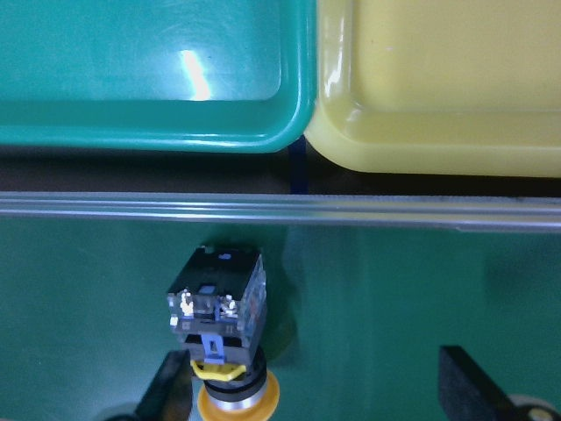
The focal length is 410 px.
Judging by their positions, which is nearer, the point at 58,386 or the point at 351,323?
the point at 351,323

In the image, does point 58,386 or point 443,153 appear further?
point 58,386

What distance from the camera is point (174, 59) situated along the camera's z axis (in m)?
0.21

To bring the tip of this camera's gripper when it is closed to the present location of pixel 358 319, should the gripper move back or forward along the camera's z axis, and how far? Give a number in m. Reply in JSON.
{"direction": "forward", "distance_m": 0.022}

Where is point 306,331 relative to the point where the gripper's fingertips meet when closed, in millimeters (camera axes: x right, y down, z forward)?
(-1, -1, 30)

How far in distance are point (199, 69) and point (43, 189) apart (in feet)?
0.46

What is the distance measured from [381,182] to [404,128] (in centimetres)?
3.8

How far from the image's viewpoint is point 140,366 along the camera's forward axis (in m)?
0.22

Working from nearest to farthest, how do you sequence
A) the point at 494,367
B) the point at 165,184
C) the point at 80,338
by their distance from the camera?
the point at 494,367 < the point at 80,338 < the point at 165,184

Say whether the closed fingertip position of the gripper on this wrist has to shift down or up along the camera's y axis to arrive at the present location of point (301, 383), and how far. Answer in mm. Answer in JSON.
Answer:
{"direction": "down", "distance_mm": 29}

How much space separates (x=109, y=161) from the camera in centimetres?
25.0

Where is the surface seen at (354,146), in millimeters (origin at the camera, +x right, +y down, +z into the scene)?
(33, -30, 187)

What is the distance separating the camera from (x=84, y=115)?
0.728 feet

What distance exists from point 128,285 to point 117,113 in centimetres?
9.2

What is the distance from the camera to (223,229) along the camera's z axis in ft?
0.58

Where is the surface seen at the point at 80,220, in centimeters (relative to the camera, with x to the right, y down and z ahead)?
(-9.4, 0.5, 19.0)

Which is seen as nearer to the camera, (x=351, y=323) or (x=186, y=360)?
(x=186, y=360)

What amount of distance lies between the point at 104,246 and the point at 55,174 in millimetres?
100

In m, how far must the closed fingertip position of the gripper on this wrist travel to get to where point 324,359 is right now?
0.04

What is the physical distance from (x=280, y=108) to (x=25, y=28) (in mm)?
151

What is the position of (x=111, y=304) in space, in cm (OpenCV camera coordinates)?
(-8.7, 4.8, 20.8)

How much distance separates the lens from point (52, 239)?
0.648 ft

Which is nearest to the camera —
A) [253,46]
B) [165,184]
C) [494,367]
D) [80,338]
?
[494,367]

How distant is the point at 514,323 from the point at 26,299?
0.24m

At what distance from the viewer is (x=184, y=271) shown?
170 millimetres

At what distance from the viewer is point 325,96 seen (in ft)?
0.60

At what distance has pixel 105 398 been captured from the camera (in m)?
0.24
